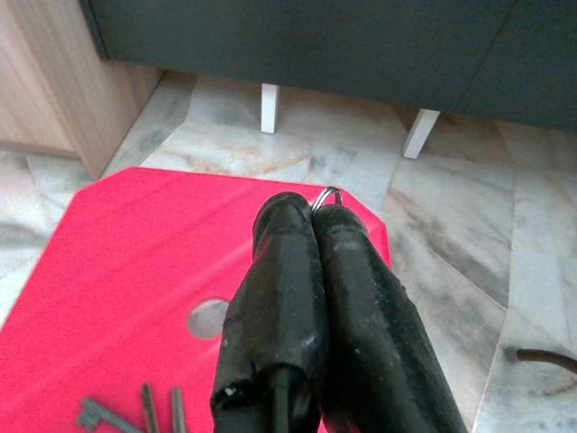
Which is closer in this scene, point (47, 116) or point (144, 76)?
point (47, 116)

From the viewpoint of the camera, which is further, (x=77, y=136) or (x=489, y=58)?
(x=77, y=136)

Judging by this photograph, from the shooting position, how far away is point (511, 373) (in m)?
0.692

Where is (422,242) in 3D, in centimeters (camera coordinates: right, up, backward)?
(32.5, -7.4, -85.8)

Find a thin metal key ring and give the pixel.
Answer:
(326, 194)

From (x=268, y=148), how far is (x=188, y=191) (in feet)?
2.370

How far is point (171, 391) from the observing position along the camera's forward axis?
211mm

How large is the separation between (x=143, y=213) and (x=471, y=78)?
2.350ft

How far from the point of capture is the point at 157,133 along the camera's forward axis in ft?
3.343

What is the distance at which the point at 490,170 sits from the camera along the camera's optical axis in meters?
1.023

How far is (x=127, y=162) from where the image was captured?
0.940 metres

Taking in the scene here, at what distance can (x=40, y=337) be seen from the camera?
0.742 feet

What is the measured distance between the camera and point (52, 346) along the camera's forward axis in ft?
0.733

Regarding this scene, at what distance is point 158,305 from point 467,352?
2.232 feet

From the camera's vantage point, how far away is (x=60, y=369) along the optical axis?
21.6 cm

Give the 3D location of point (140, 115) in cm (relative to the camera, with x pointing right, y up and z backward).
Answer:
(-41.6, 27.6, -104.9)

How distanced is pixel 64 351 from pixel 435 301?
720 millimetres

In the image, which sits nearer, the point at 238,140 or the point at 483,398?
the point at 483,398
